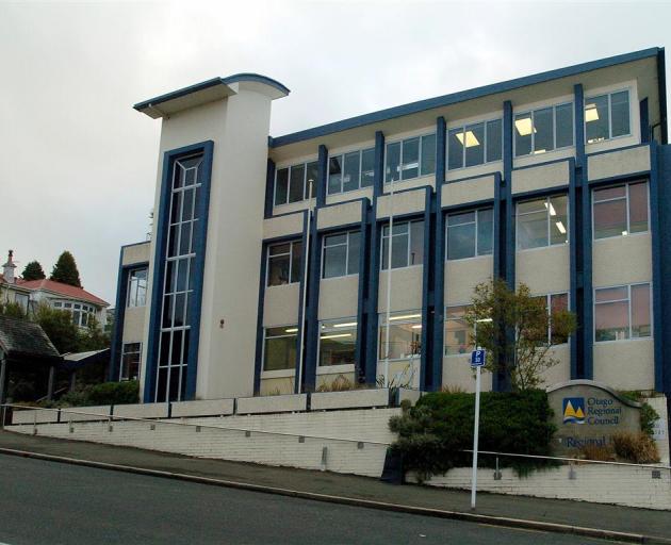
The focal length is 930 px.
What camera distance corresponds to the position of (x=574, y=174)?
2961 centimetres

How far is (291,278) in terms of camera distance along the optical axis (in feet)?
118

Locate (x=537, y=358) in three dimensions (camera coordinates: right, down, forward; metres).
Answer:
(5.99, 2.54, 27.58)

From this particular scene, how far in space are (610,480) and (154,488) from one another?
10.1 m

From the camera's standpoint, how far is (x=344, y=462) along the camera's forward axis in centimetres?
2494

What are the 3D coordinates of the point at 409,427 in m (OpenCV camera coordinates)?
(1.91, 4.00, 24.02)

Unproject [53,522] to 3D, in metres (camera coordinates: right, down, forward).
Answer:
(-4.02, 3.57, 13.27)

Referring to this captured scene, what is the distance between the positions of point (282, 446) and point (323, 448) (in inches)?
50.6

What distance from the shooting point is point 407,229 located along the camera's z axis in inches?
1318

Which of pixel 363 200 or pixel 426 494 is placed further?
pixel 363 200

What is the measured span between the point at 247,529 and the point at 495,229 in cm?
1873

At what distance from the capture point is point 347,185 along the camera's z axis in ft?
119

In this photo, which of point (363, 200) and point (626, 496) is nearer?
point (626, 496)

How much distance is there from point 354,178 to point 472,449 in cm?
1554

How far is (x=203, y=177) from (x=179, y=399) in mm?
8396

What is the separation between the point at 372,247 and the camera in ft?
110

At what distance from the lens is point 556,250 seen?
29.5 metres

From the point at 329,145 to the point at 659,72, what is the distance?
1276 cm

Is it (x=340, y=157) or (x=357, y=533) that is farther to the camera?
(x=340, y=157)

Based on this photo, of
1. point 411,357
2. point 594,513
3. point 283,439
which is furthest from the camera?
point 411,357

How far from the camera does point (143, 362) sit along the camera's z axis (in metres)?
35.3

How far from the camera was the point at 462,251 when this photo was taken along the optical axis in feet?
104

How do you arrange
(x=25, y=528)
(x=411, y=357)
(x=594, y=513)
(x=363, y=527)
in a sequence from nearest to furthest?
(x=25, y=528) → (x=363, y=527) → (x=594, y=513) → (x=411, y=357)
